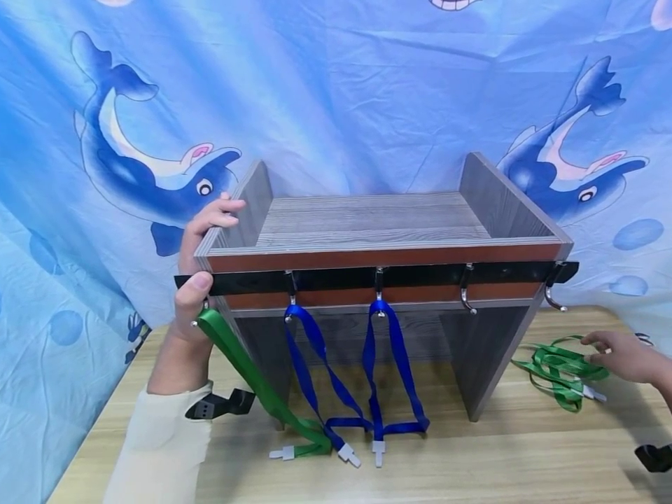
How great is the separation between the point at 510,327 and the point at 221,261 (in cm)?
32.0

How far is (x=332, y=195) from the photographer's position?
52.9 cm

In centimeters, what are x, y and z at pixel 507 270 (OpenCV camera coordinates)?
(15.7, 1.9, 28.8)

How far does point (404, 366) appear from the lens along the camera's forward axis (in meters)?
0.35

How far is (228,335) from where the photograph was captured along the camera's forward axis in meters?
0.31

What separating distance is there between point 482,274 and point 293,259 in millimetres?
171

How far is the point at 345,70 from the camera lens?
1.293 ft

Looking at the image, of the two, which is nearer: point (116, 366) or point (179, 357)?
point (179, 357)

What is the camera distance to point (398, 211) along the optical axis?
469 millimetres

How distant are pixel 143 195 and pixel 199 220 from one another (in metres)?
0.26

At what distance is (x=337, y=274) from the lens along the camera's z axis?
11.77 inches

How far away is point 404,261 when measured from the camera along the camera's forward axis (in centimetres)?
27.5

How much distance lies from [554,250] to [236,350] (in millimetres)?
311

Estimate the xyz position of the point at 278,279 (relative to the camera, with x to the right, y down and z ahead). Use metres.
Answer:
(-0.052, 0.028, 0.302)

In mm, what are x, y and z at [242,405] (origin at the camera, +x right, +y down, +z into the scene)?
(-105, 193, 375)

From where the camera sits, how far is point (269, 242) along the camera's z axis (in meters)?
0.42

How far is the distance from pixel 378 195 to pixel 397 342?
11.36 inches

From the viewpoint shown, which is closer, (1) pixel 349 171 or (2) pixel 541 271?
(2) pixel 541 271

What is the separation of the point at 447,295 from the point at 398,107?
28.0cm

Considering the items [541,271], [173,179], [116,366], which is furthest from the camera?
[116,366]

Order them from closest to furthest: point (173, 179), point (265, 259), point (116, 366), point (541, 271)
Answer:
1. point (265, 259)
2. point (541, 271)
3. point (173, 179)
4. point (116, 366)

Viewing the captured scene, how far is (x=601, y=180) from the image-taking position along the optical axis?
489 millimetres

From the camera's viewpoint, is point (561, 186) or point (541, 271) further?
point (561, 186)
